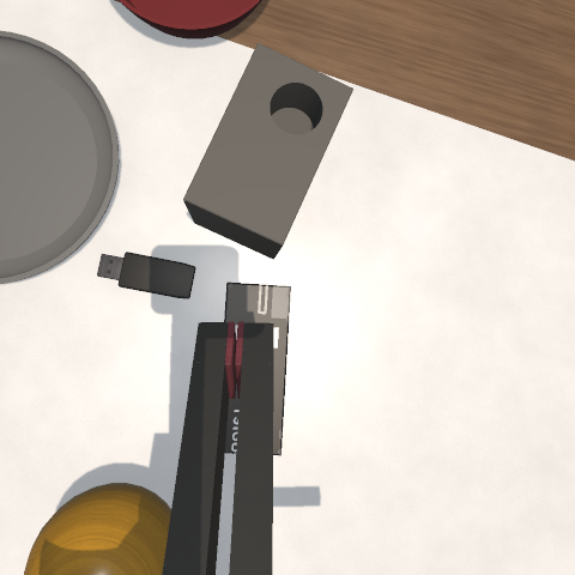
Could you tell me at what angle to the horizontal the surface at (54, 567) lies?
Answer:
Approx. 36°
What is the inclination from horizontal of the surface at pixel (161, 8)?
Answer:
Approx. 0°
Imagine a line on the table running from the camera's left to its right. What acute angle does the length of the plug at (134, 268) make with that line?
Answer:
Approx. 11°
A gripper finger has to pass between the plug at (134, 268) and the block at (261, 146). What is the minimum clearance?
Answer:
Approx. 22 millimetres
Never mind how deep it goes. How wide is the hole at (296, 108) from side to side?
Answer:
Approx. 24 millimetres
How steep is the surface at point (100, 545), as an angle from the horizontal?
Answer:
Approx. 37°
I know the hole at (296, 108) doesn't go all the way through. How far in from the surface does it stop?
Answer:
Approx. 24 millimetres
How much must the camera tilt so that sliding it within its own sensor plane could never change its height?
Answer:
Approx. 7°
